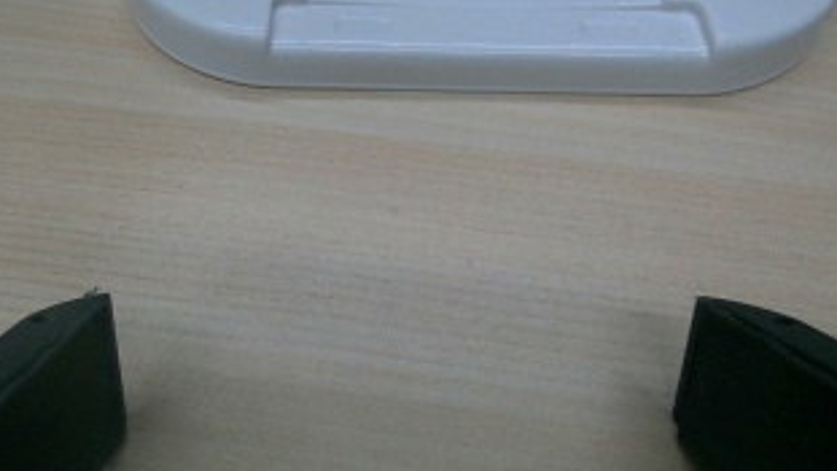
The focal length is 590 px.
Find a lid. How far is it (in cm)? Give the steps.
Location: (488, 20)
Edges: (141, 24), (819, 24)
Size in pixels = 819 - 141 = 678 px
Actual size ≈ 14.8 cm
Distance = focal length * actual size / size in pixels = 590 * 14.8 / 678 = 12.9 cm
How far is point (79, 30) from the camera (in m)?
0.141
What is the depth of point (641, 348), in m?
0.103
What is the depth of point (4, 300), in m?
0.108
